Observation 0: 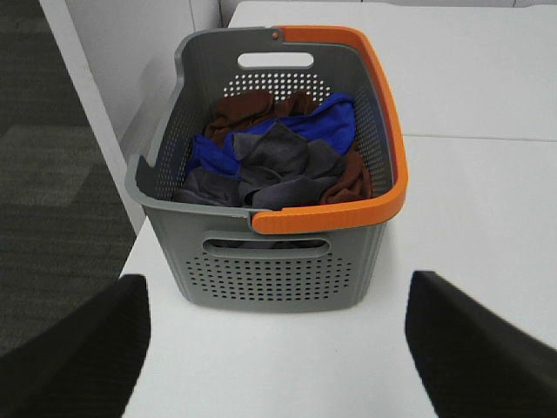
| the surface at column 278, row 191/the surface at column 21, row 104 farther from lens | The surface at column 21, row 104. |
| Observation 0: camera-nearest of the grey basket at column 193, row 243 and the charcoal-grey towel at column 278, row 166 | The grey basket. |
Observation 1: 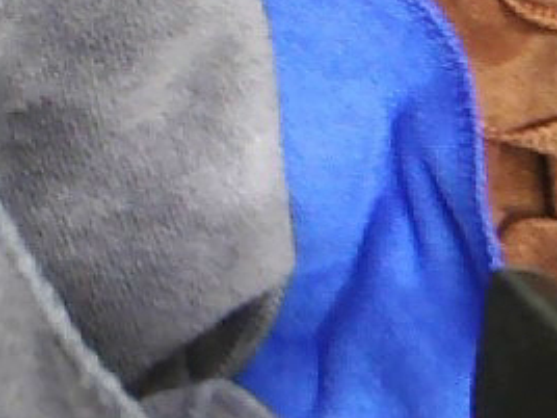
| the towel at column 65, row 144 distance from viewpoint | 7.0in. |
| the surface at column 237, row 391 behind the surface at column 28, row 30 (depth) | 1.7in. |
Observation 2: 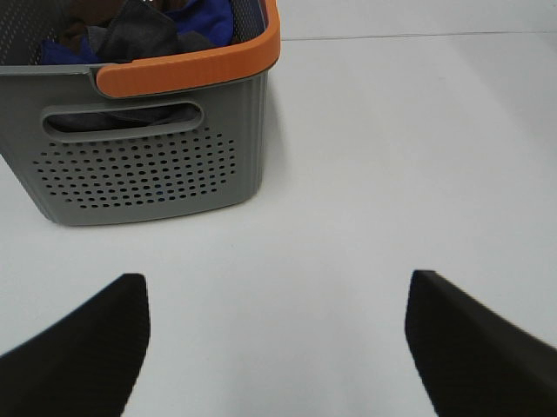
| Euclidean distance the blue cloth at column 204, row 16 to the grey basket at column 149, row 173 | 11.1in. |
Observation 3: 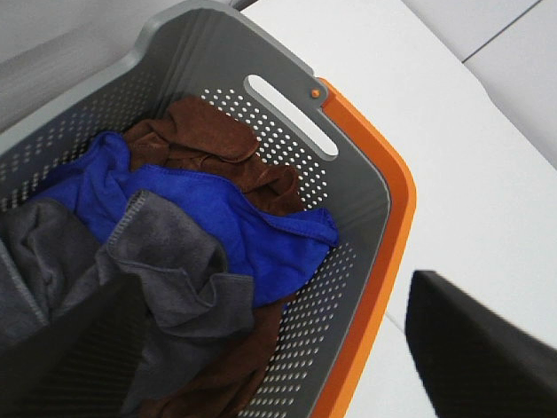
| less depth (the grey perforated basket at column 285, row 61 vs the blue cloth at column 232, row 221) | The grey perforated basket. |
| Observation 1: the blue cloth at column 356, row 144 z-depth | 10.5in. |
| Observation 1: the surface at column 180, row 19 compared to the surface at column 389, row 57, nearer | The surface at column 180, row 19. |
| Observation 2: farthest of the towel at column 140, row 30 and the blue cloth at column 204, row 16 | The blue cloth. |
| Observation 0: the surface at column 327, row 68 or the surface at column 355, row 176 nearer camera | The surface at column 355, row 176. |
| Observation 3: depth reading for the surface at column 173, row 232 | 14.4in. |
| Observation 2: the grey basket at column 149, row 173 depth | 15.2in. |
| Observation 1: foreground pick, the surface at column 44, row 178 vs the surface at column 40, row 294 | The surface at column 40, row 294. |
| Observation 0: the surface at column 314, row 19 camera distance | 43.8in. |
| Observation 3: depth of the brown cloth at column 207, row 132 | 17.1in. |
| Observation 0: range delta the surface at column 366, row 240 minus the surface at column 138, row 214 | -9.5in. |
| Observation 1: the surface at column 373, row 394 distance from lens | 10.5in. |
